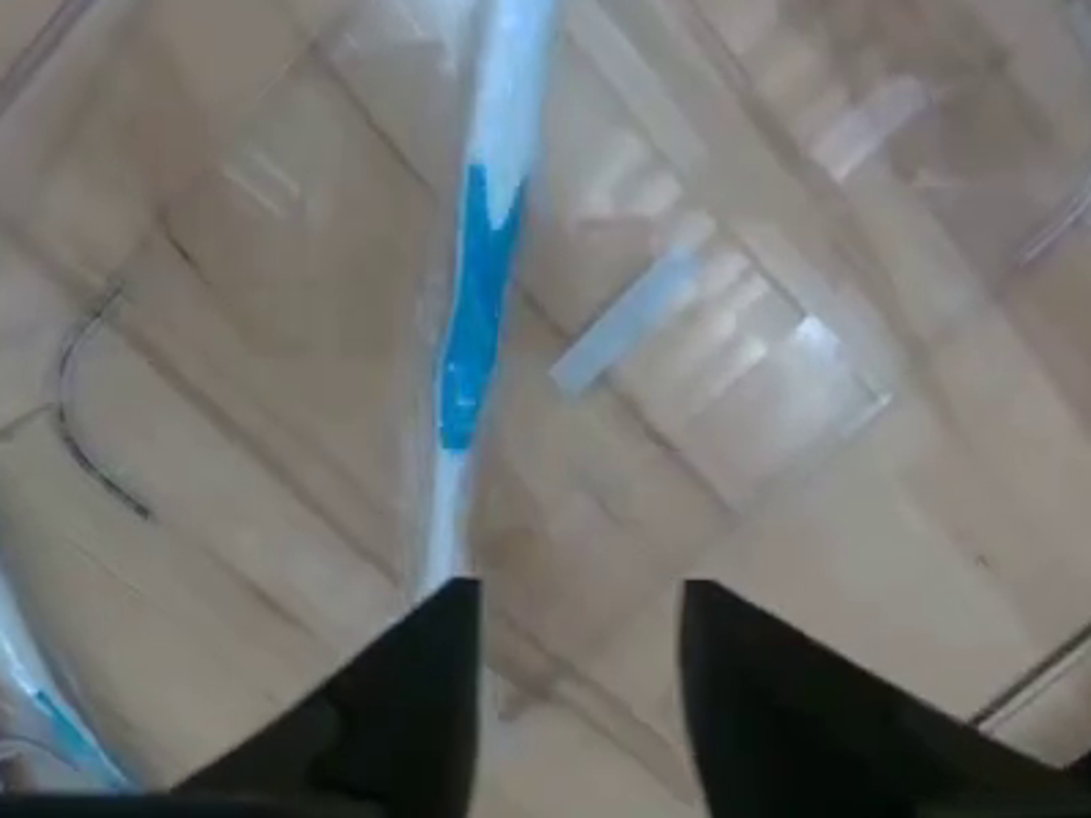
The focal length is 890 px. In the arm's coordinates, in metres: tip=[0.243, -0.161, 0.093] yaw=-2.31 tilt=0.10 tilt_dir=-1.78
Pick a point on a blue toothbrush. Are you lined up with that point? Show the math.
Blue toothbrush: at (474, 294)
Spot straight below the gripper: (499, 408)
Error right in the image ≈ -0.006 m
Error up in the image ≈ 0.027 m
Image right, in the arm's axes = (cos(yaw), sin(yaw)) = (cos(-2.31), sin(-2.31)) = (-0.674, -0.739)
Image up, in the arm's axes = (-sin(yaw), cos(yaw)) = (0.739, -0.674)
Move = error right * image right + error up * image up = -0.006 * (-0.674, -0.739) + 0.027 * (0.739, -0.674) = (0.024, -0.014) m
Target = tip + move = (0.243, -0.161) + (0.024, -0.014) = (0.267, -0.175) m
Distance to move = sqrt(0.024^2 + (-0.014)^2) = 0.028 m
Lined up (within 0.02 m)? 0.028 >= 0.02, so no
